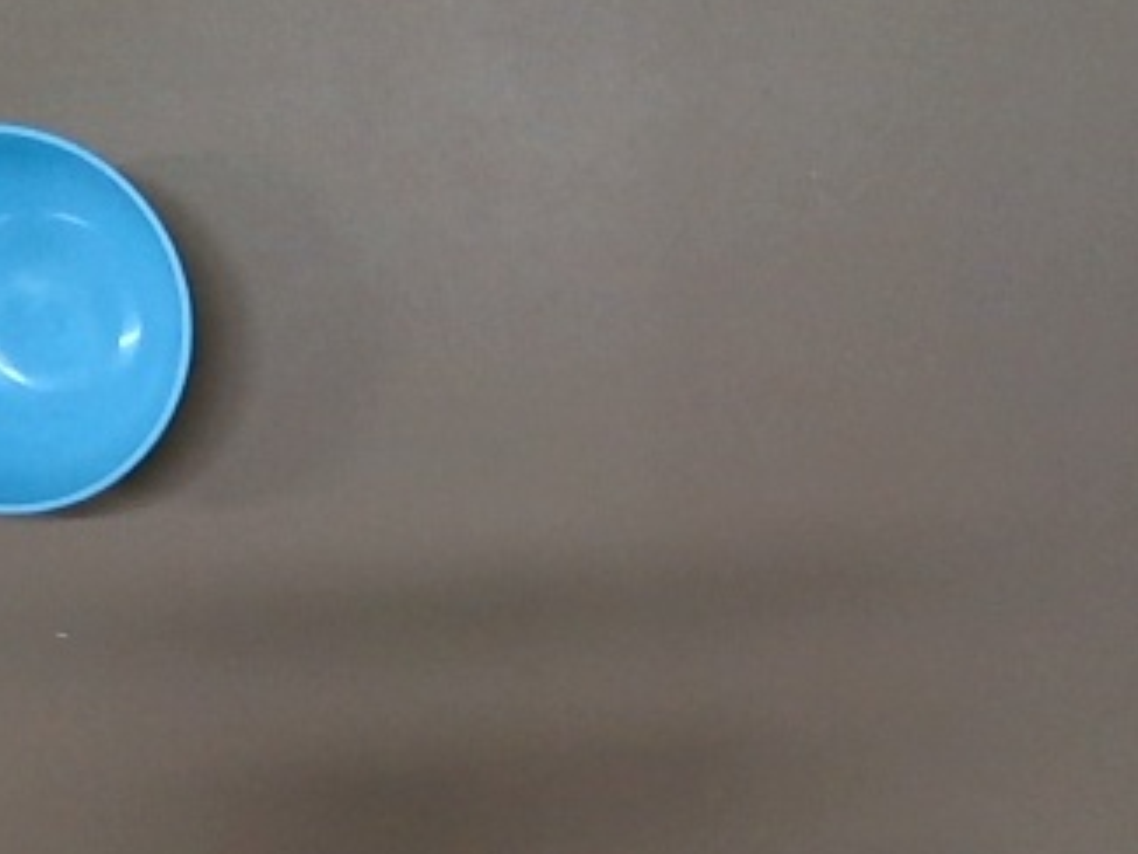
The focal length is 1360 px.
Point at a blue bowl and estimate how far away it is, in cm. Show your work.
Position in the image: (5, 320)
Opposite edges: (1, 124), (1, 512)
Span in pixels = 512 - 124 = 388 px
True span ≈ 13.7 cm
Distance from the camera = focal length * true span / span in pixels = 1360 * 13.7 / 388 = 48.0 cm
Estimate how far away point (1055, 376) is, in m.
0.523
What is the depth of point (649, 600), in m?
0.541
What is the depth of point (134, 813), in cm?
56.0
